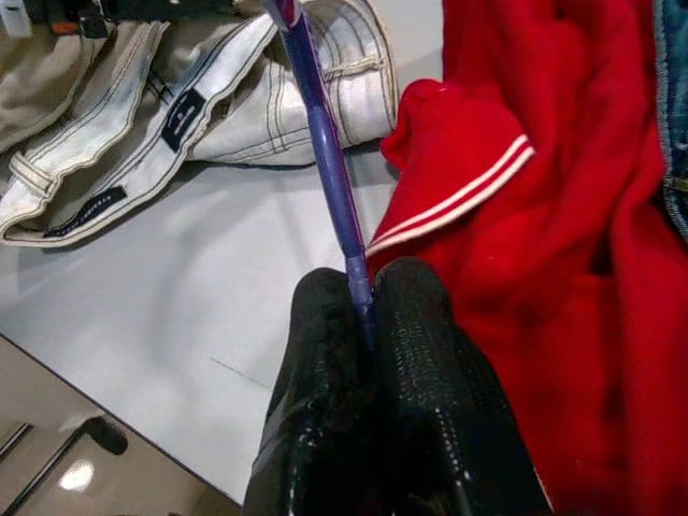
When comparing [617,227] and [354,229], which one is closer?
[354,229]

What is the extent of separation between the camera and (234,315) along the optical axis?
194 millimetres

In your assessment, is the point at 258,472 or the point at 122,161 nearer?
the point at 258,472

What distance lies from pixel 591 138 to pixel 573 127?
0.011 metres

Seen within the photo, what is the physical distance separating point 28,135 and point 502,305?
27.3 cm

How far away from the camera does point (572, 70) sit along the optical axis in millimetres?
173

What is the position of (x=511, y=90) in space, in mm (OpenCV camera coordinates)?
(66, -64, 172)

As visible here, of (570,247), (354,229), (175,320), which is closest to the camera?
(354,229)

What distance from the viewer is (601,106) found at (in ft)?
0.524

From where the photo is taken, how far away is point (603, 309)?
127 millimetres

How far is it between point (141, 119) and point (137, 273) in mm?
106

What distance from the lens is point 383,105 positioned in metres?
0.224

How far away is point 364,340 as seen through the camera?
0.077 meters

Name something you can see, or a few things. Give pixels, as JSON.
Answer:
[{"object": "purple-blue plastic hanger", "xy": [319, 139]}]

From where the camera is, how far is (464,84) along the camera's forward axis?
0.622ft

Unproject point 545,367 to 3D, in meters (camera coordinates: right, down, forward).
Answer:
(0.058, 0.033, 0.126)

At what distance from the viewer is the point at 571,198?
0.145 metres

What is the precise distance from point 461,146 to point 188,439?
14.7cm
